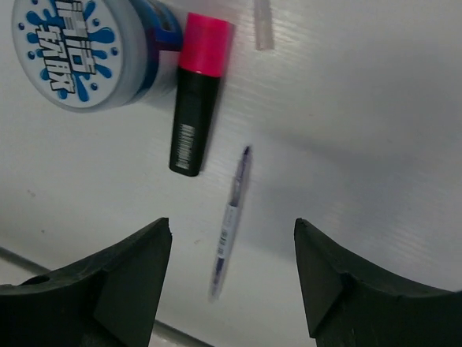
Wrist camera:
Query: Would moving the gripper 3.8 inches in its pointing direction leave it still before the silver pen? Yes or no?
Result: no
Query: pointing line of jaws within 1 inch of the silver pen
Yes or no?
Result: no
